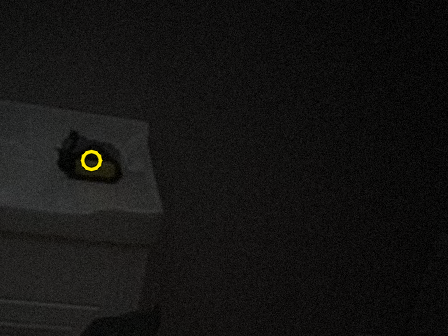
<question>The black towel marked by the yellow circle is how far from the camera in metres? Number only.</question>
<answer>1.112</answer>
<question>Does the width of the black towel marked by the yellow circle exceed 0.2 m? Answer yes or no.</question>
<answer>no</answer>
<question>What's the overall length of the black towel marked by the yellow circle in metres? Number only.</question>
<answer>0.116</answer>
